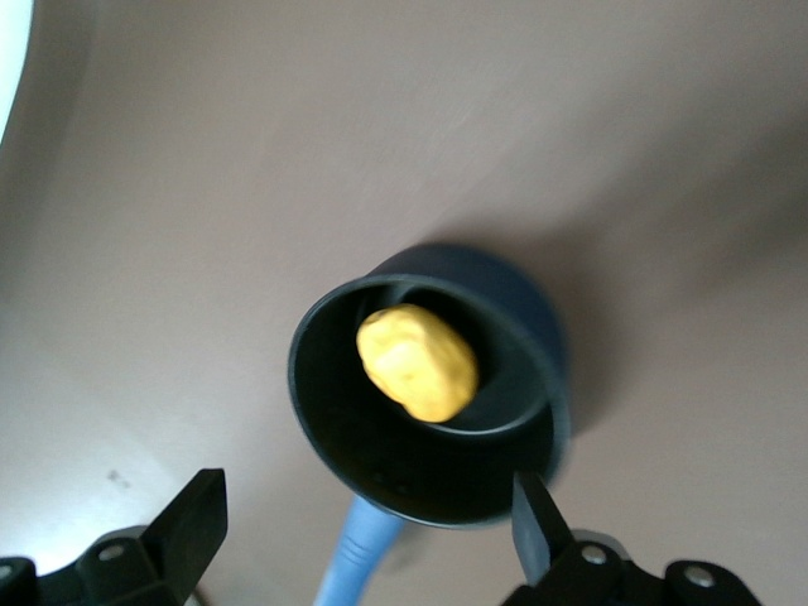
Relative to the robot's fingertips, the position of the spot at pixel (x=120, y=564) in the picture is lower.
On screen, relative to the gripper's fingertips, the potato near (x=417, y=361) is higher.
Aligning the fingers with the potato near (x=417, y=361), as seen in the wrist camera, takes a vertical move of 0.7 cm up.
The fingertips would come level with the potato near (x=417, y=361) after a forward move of 14.5 cm.
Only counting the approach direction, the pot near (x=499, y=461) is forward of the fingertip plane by 16.5 cm.
